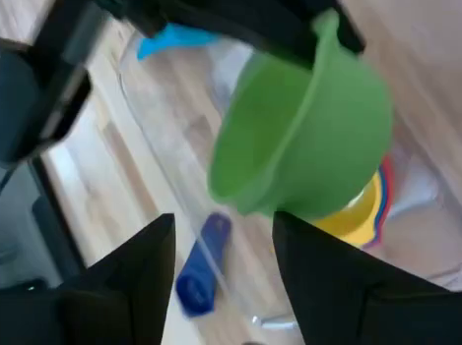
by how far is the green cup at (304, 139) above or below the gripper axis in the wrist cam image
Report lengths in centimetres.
up: 3.2 cm

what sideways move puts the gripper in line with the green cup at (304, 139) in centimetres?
right: 2.3 cm

